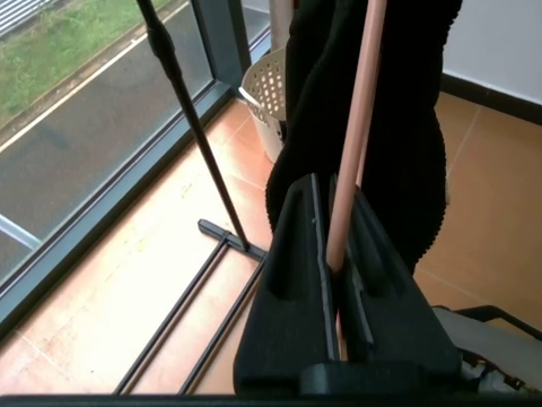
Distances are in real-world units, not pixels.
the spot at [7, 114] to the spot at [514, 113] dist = 1.79 m.
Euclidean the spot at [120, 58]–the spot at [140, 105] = 0.20 m.
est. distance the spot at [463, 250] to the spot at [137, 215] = 1.19 m.
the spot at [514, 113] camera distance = 1.46 m.
